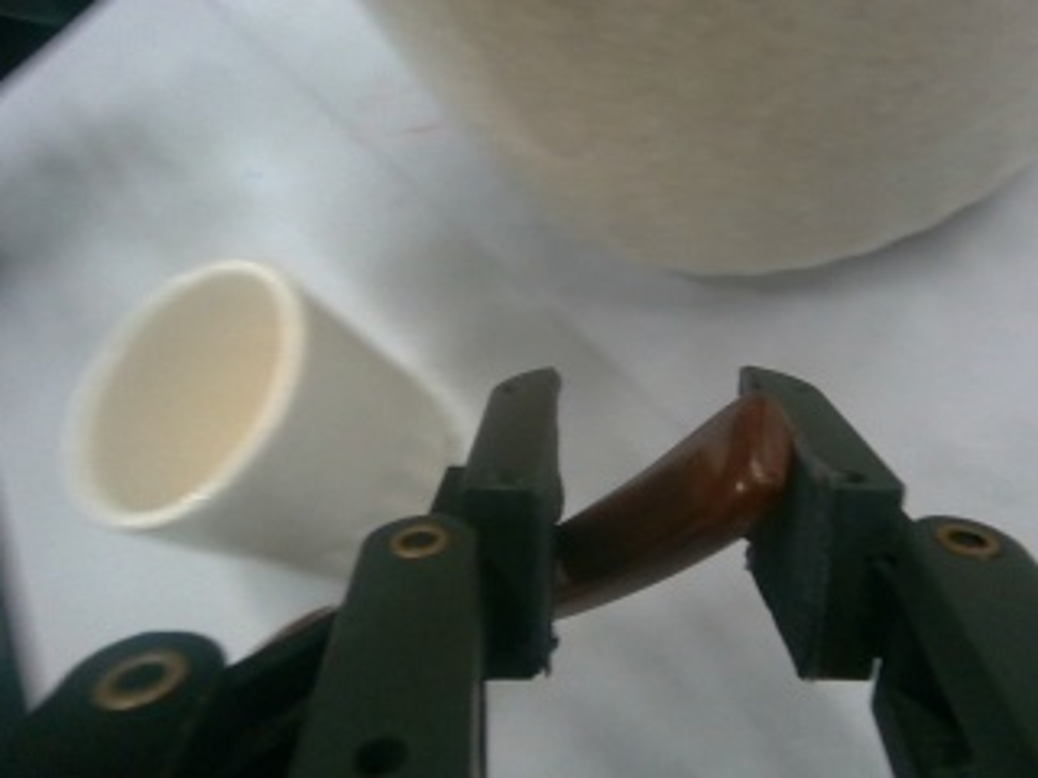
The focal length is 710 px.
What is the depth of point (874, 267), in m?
0.178
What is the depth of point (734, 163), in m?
0.127
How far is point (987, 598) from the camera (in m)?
0.062
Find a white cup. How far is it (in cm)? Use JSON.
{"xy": [261, 442], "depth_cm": 13.6}
